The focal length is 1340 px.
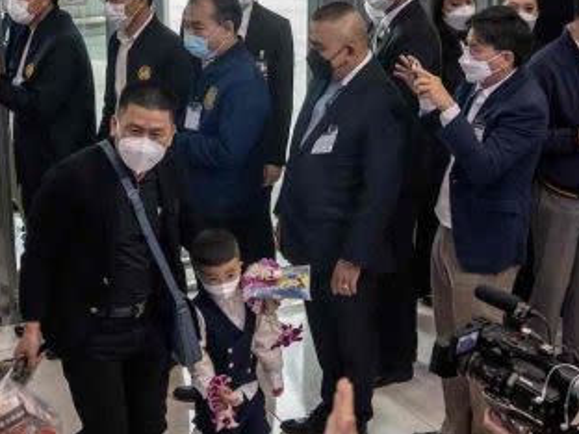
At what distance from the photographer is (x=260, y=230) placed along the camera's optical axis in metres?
5.43

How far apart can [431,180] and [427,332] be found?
1104 mm

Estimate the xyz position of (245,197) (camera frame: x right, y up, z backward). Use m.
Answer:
(-0.17, 0.08, -5.18)

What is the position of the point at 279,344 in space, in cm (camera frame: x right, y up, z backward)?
(-3, -39, -415)

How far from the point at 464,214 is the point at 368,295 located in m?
0.44

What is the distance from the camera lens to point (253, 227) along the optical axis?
17.6 ft

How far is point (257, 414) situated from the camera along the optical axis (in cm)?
428

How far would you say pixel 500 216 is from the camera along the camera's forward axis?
15.2 feet

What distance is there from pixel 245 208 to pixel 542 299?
1.19 meters

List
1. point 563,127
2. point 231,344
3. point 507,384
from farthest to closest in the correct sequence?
1. point 563,127
2. point 231,344
3. point 507,384

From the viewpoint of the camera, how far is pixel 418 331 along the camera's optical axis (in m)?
6.08

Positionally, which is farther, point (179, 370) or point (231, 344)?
point (179, 370)

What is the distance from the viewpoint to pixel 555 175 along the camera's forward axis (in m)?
5.10

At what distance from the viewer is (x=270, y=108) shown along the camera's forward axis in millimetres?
4983

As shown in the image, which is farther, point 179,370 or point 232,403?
point 179,370

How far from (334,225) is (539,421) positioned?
1.82 meters

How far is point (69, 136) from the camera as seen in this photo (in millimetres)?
5555

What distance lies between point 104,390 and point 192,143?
3.68 ft

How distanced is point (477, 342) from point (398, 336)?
2409 millimetres

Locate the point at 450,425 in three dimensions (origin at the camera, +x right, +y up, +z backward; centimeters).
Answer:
(59, -77, -497)

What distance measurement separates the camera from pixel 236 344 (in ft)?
13.5

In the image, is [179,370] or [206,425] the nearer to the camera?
[206,425]

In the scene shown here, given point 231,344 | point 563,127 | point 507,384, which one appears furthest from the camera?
point 563,127
